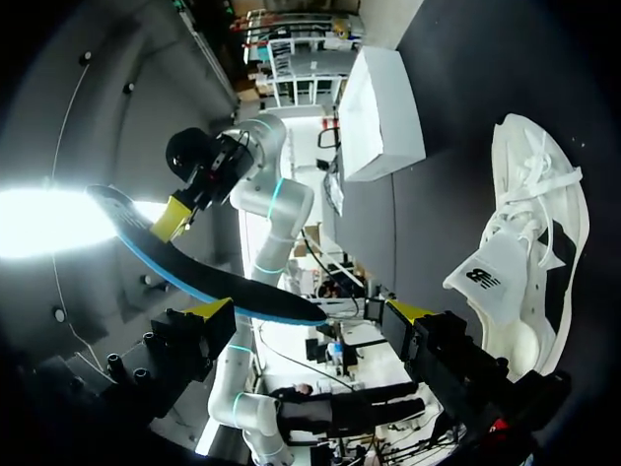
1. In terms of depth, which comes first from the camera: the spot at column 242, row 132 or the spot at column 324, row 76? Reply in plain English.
That would be the spot at column 242, row 132.
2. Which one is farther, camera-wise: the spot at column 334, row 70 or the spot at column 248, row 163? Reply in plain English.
That's the spot at column 334, row 70.
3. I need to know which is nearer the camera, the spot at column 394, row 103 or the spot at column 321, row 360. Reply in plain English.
The closer one is the spot at column 394, row 103.
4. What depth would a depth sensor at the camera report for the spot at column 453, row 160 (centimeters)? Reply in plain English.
27.3 centimetres from the camera.
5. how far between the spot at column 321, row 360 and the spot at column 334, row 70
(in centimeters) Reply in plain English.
Best guess: 555.8 centimetres.
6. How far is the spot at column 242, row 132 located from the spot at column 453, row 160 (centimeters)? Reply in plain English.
About 34.6 centimetres.
